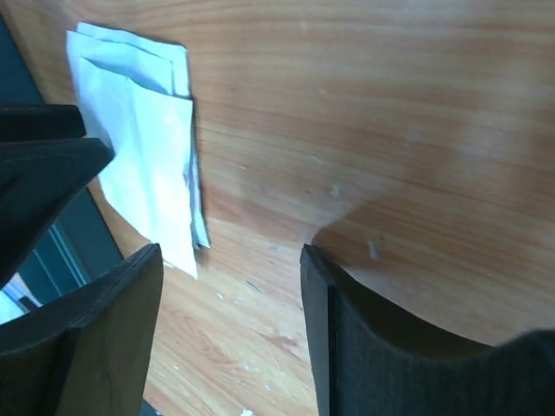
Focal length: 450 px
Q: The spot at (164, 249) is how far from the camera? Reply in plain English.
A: About 21.5 cm from the camera.
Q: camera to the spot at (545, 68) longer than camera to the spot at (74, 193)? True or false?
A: false
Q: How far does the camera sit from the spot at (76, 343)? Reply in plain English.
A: Estimated at 7.2 cm.
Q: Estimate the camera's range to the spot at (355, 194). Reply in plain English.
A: About 12.7 cm.
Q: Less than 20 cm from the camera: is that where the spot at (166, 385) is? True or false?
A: false
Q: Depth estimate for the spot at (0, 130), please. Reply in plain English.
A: About 17.5 cm from the camera.
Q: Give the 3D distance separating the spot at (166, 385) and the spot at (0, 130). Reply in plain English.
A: 23.3 cm
